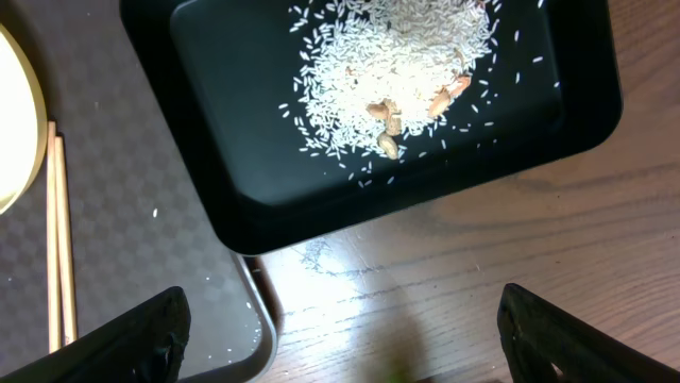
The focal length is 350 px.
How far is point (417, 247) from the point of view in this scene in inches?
10.85

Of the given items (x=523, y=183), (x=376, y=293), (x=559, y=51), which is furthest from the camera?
(x=376, y=293)

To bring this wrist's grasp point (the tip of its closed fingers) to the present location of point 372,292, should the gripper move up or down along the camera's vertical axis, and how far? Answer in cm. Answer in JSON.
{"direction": "down", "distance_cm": 5.0}

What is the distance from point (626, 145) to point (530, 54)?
0.336 ft

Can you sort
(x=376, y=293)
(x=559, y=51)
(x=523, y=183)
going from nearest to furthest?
(x=559, y=51) < (x=523, y=183) < (x=376, y=293)

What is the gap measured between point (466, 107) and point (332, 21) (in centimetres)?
11.2

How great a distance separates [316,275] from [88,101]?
21.4 centimetres

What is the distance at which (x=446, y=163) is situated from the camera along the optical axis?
25.6cm

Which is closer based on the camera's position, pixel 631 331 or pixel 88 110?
pixel 88 110

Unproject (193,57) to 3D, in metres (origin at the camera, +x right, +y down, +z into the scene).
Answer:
(-0.101, -0.093, 0.241)

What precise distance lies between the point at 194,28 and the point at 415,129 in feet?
0.56

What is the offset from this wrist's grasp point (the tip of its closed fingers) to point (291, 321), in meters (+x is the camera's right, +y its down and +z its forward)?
(-0.038, 0.077, 0.198)

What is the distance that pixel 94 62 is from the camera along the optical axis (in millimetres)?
243

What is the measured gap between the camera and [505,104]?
0.808ft

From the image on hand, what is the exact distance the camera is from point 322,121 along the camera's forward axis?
0.25 meters

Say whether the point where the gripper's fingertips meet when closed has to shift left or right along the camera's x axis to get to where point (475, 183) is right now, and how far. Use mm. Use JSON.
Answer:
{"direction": "right", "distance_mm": 91}

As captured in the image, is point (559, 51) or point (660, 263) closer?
point (559, 51)

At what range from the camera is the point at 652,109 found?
24.8cm

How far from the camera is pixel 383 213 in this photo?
0.23 metres

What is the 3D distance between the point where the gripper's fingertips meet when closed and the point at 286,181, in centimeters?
17.6

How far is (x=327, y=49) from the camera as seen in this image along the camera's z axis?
0.24m

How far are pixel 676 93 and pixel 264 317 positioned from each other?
0.35m

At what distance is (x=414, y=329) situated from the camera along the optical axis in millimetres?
293

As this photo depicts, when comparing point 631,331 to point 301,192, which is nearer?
point 301,192

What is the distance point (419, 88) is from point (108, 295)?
29.7cm

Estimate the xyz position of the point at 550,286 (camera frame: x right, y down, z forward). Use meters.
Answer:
(0.177, 0.080, 0.282)

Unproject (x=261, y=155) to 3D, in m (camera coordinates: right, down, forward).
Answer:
(-0.056, -0.025, 0.257)
